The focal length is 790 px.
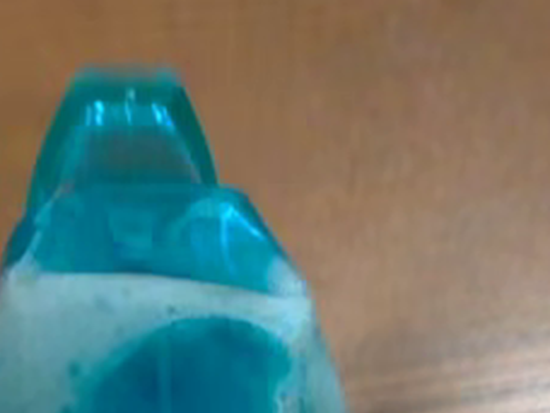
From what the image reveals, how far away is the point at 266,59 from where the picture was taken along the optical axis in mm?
301

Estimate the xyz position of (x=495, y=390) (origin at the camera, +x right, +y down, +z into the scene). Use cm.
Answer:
(8.6, 7.3, 32.4)

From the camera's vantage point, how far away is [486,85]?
1.061 ft

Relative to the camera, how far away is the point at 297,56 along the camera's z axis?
0.30 m

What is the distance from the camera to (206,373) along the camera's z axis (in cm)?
7.5

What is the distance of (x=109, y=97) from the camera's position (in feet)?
0.93

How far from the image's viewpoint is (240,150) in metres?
0.30

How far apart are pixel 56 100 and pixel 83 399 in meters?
0.22

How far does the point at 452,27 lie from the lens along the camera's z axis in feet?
1.05

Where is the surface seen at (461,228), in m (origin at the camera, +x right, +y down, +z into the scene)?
(0.071, 0.009, 0.320)

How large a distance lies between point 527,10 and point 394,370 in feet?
0.49

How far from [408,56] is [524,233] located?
0.08m

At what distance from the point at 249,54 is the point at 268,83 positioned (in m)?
0.01

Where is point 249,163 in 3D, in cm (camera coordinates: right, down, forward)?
(-1.1, -1.6, 29.9)

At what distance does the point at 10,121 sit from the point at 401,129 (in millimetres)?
148

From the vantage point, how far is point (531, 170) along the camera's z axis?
328 millimetres

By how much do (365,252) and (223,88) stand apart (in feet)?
0.27

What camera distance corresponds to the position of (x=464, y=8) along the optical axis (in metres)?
0.32
